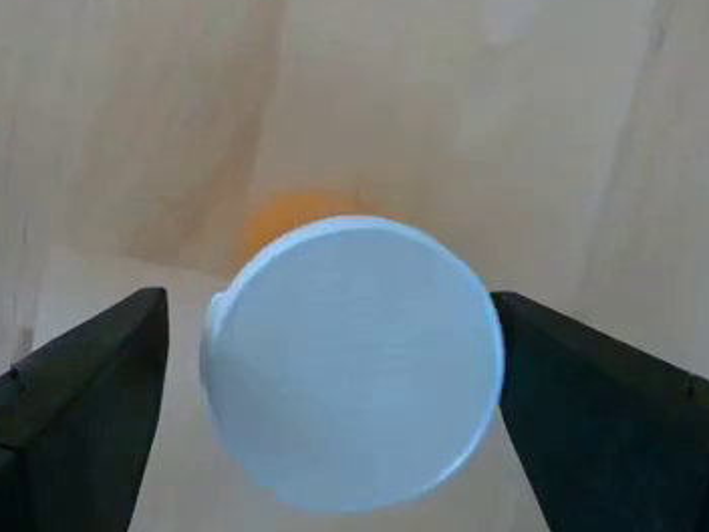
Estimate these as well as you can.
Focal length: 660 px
### Estimate the gripper-frame move that brings the fingertips to the orange bottle.
right: 0.1 centimeters; down: 0.0 centimeters; back: 0.9 centimeters

